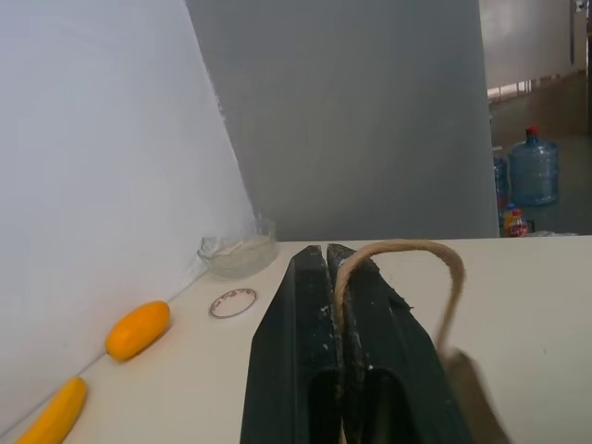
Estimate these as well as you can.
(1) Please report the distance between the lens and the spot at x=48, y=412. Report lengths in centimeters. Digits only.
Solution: 45
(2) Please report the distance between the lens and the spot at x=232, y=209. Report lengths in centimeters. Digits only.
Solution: 93
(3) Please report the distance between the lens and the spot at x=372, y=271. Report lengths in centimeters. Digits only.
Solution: 8
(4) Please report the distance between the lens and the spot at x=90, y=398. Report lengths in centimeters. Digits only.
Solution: 51
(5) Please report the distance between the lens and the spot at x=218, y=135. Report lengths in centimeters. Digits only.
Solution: 90
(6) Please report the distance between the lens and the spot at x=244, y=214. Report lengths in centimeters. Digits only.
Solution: 97
